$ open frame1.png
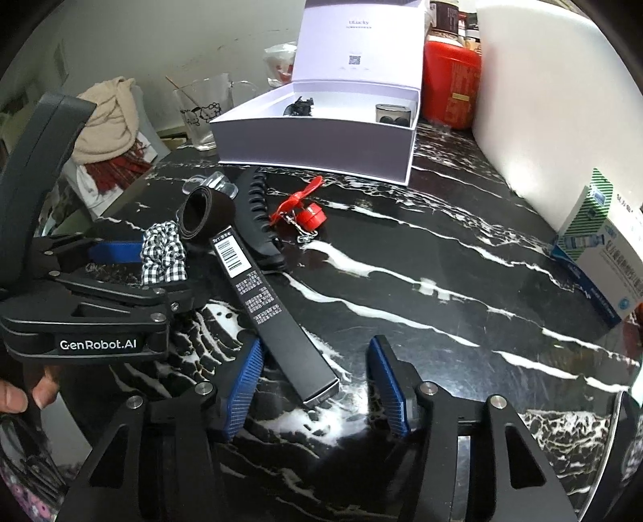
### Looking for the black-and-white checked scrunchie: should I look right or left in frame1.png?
left

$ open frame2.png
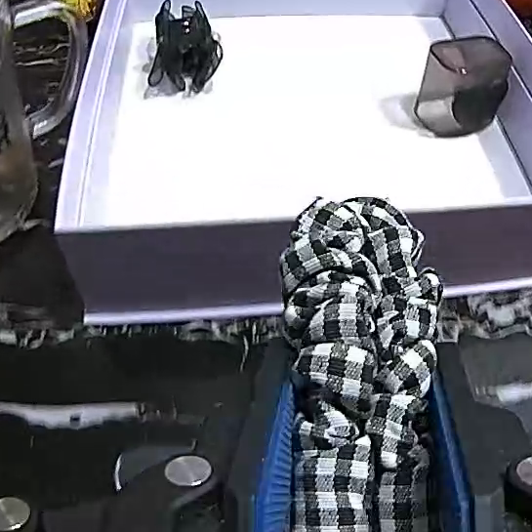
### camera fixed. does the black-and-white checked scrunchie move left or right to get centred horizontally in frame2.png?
left

